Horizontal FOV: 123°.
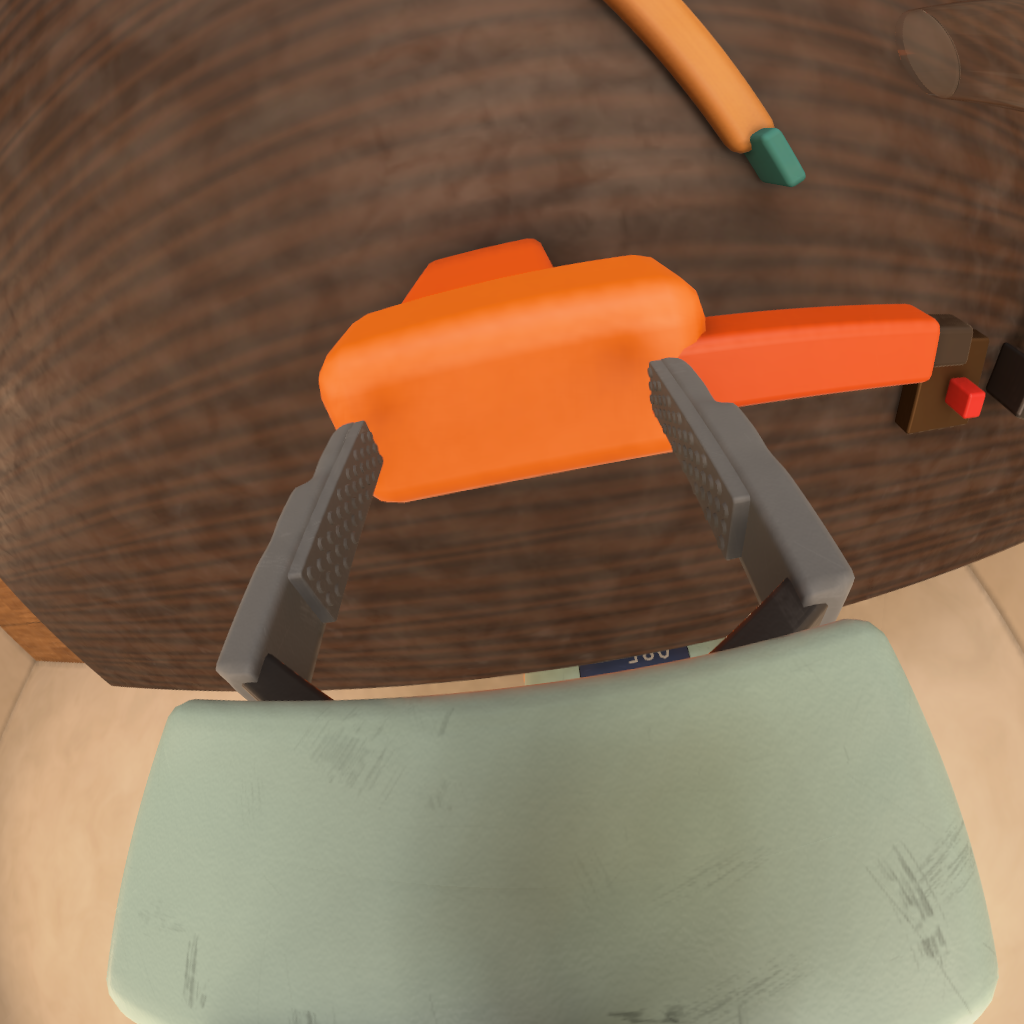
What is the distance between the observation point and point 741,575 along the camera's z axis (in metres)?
0.447

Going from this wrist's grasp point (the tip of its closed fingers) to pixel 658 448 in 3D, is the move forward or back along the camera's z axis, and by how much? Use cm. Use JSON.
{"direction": "forward", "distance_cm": 3.8}

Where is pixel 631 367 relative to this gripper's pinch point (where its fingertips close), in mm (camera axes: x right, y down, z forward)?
(40, -18, 15)

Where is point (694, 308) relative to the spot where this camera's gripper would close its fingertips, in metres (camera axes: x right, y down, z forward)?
(0.060, -0.037, 0.005)

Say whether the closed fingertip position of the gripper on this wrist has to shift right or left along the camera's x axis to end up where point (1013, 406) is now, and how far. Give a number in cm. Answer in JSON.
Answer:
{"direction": "right", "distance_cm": 46.2}

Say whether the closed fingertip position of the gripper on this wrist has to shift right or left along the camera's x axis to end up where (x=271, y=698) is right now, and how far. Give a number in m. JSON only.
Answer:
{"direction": "left", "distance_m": 0.038}

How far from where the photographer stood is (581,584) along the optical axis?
1.460 feet

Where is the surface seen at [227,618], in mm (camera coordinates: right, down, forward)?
(-332, 124, 482)

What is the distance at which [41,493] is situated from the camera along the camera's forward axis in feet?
1.152

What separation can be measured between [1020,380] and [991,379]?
37 millimetres

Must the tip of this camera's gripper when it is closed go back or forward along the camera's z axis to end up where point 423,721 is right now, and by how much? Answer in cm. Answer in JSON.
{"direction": "back", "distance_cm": 9.0}

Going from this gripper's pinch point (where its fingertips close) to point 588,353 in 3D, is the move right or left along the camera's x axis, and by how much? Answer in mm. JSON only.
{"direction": "right", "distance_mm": 25}

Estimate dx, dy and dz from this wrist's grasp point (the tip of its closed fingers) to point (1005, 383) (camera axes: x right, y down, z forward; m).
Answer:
(0.462, -0.092, 0.132)

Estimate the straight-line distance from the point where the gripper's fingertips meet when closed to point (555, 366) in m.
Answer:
0.028

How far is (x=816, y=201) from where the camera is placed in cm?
21.8

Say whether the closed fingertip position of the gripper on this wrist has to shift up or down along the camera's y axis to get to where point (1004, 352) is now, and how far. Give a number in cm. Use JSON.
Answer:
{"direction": "up", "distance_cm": 12.1}

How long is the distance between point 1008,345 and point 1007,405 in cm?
5.8

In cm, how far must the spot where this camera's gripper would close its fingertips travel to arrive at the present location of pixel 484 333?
3.0

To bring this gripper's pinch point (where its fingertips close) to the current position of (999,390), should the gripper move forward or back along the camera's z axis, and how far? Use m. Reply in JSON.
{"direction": "forward", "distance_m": 0.141}

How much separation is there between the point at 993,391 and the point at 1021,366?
0.143 ft
